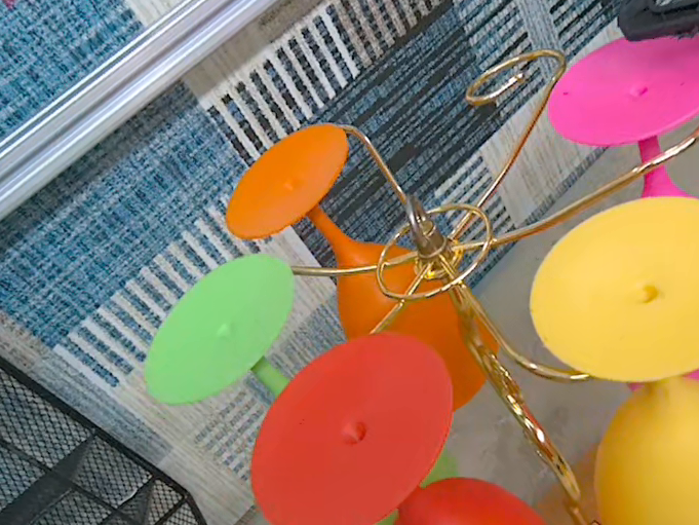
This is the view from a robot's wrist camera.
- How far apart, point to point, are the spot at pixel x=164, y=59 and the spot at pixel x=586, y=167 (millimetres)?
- About 513 mm, straight-line.
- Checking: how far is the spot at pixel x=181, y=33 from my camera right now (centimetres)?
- Approximately 52.7 cm.
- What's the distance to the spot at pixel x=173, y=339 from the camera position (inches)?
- Somewhere near 12.9 in.
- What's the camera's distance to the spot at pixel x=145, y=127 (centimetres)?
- Somewhere near 60.8 cm.
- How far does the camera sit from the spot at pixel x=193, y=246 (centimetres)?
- The camera is 65.4 cm from the spot at pixel x=193, y=246.
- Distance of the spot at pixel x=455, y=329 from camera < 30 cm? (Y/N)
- N
